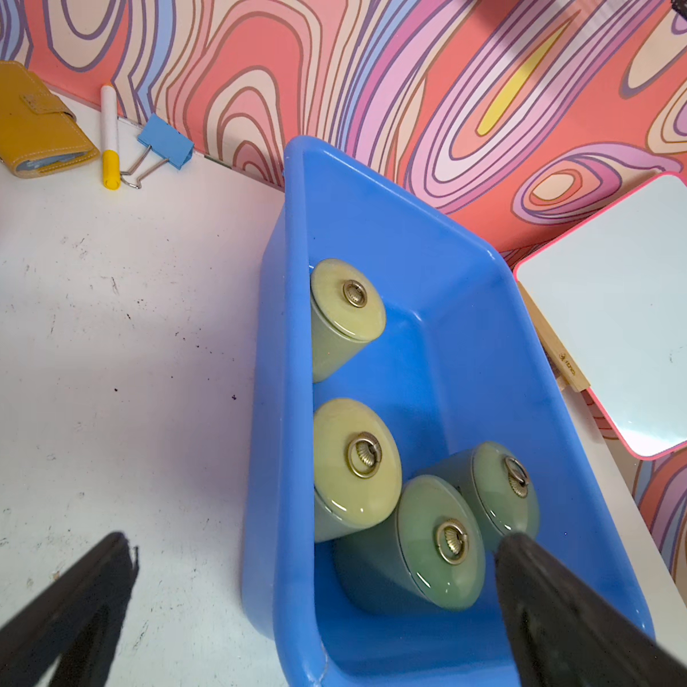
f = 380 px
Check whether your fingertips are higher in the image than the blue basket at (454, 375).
no
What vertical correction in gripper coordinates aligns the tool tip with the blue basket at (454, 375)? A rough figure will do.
down 17cm
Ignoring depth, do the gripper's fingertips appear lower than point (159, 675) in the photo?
no
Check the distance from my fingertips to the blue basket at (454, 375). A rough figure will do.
42cm
